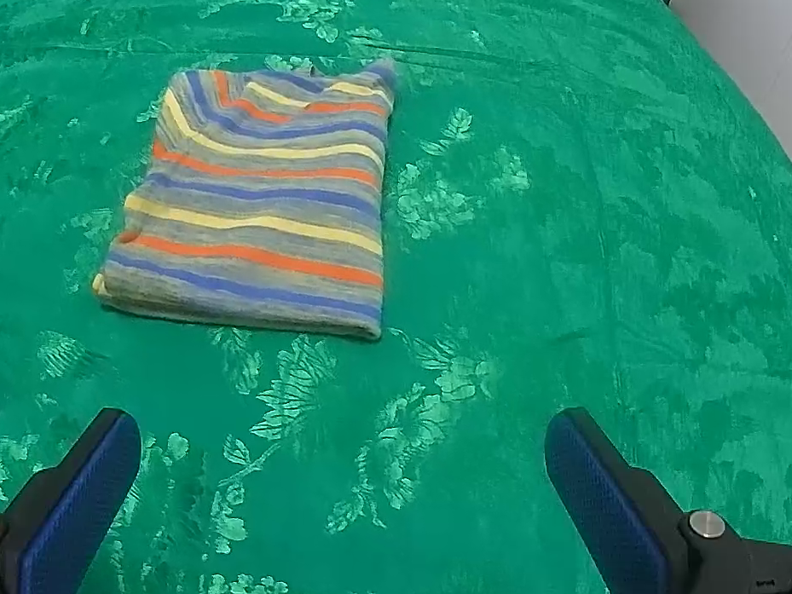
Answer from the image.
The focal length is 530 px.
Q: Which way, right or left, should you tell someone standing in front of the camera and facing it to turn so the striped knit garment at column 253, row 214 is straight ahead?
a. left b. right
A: b
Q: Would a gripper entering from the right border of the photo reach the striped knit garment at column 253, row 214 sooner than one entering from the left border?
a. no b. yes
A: a
